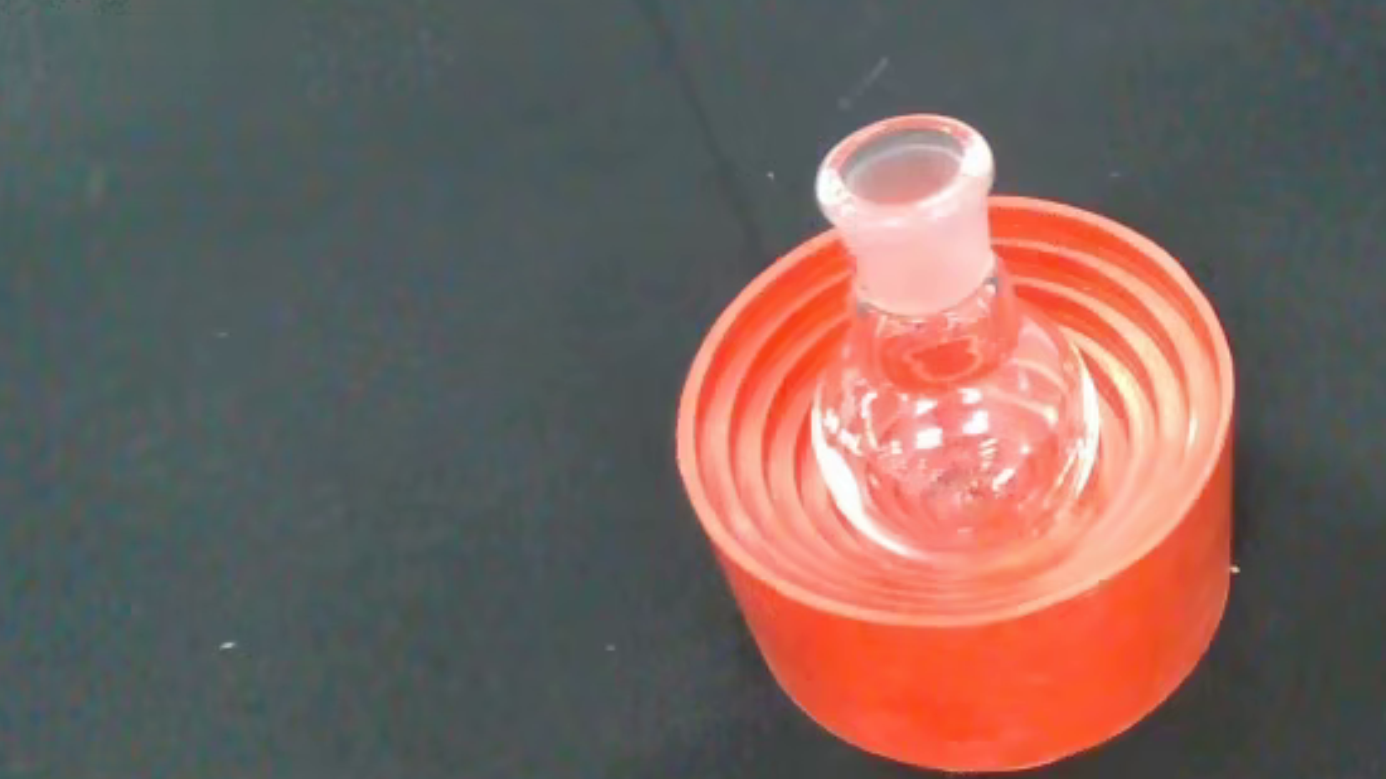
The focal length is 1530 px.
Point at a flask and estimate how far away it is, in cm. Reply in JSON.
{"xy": [951, 404], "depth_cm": 25.2}
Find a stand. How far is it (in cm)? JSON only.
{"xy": [976, 621], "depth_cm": 23.3}
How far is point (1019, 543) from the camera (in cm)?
25.2
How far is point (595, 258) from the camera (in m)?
0.367
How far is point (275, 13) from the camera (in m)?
0.451
